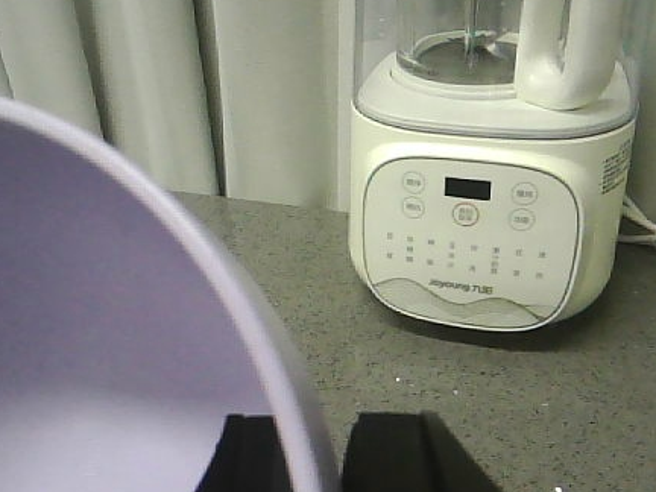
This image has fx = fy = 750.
(1) Can you tell if point (141,116) is more than 60 cm away from the camera?
Solution: Yes.
(2) Tell me the distance between the camera and point (425,272). A rough figure will do.
Solution: 54 cm.
(3) Does the gap between the lens and point (480,473) exceed 5.2 cm?
Solution: Yes.
(4) Of the two, point (12,489) and point (551,0), which one is farther back?
Solution: Point (551,0).
(5) Point (152,268) or point (34,463), which one's closer?
Solution: Point (152,268).
(6) How far are point (34,463) and point (480,473) from each other? A rough figure will do.
Solution: 10 cm.
(7) Estimate the real-world distance between point (141,116) and point (425,272). A rough figure will do.
Solution: 41 cm.
